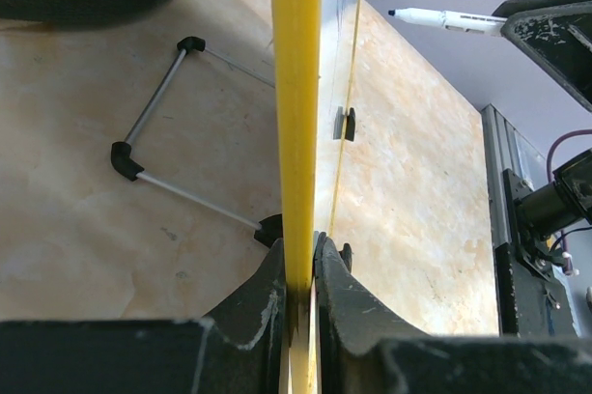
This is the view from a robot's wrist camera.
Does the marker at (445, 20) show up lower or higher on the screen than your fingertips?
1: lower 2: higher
2
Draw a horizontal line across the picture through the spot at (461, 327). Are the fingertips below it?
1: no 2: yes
1
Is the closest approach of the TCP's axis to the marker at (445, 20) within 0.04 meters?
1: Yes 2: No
2
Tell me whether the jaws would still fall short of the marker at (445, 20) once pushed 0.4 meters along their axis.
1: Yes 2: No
2
